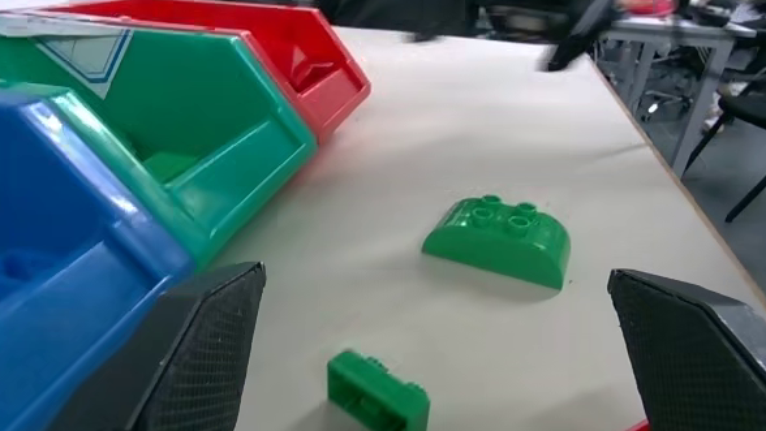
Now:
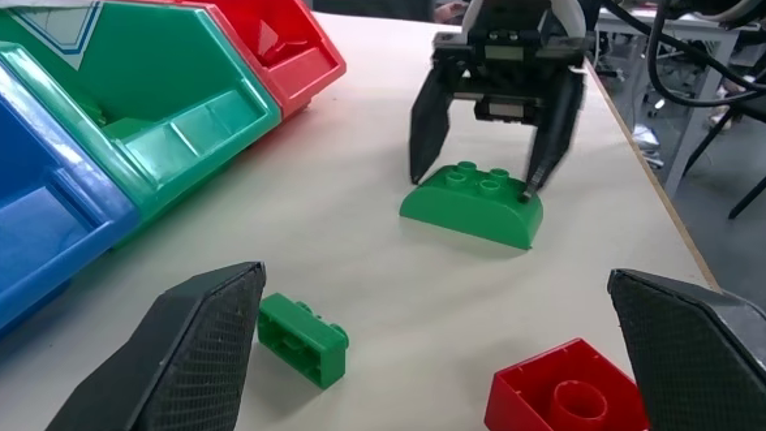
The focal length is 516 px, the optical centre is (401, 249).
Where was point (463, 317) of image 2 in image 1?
[534, 365]
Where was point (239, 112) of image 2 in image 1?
[277, 144]
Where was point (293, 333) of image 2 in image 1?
[373, 396]
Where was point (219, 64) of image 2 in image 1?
[255, 93]
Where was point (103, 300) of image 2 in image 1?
hidden
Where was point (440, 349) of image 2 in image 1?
[519, 403]
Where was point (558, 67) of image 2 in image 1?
moved
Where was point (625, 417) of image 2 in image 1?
out of view
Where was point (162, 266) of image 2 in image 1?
hidden
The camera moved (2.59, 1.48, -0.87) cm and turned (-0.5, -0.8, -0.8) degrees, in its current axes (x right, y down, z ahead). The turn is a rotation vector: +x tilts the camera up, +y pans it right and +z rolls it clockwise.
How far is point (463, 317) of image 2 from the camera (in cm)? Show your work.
Match in image 1: (534, 365)
Lens distortion: small
With the camera's turn undone = (534, 365) rotated by (0.5, 0.8, 0.8) degrees = (540, 363)
Disparity in x = 540 − 463 = 77 px
Pixels from centre = 540 − 401 = 139 px
Depth = (focal length × move right − pixels from centre × move ahead) / disparity = (516 × 2.59 − 139 × (-0.87)) / 77 = (1336.44 − (-120.93)) / 77 = 1457.37 / 77 = 18.9 cm
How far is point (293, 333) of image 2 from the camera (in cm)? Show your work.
Match in image 1: (373, 396)
Lens distortion: small
With the camera's turn undone = (373, 396) rotated by (0.5, 0.8, 0.8) degrees = (378, 391)
Disparity in x = 378 − 293 = 85 px
Pixels from centre = 378 − 401 = -23 px
Depth = (focal length × move right − pixels from centre × move ahead) / disparity = (516 × 2.59 − (-23) × (-0.87)) / 85 = (1336.44 − 20.01) / 85 = 1316.43 / 85 = 15.5 cm
